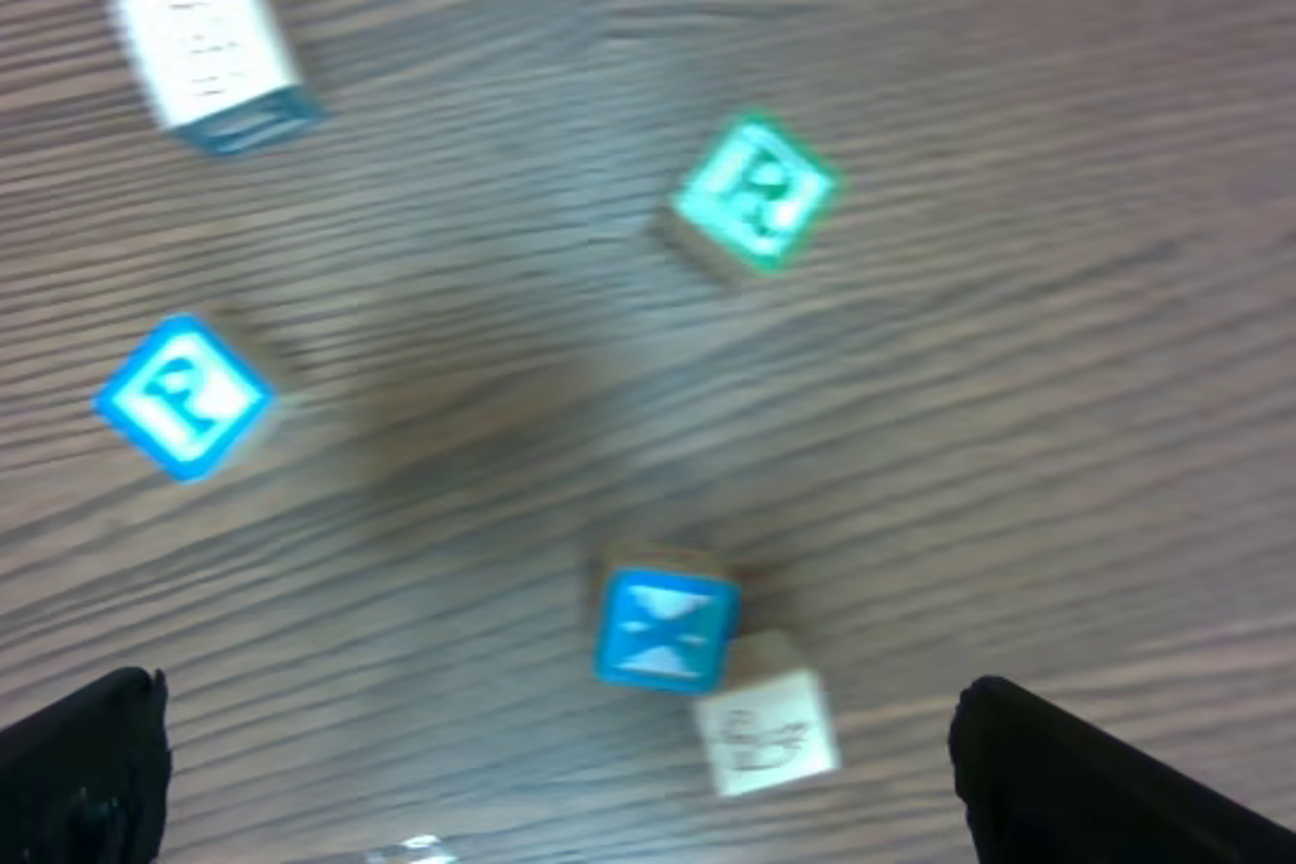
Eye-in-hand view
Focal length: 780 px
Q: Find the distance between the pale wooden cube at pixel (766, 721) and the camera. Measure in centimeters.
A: 19.8 centimeters
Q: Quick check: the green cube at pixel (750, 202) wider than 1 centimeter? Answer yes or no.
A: yes
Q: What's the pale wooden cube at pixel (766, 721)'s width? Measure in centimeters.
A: 3.3 centimeters
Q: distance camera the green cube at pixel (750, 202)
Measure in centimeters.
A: 18.3 centimeters
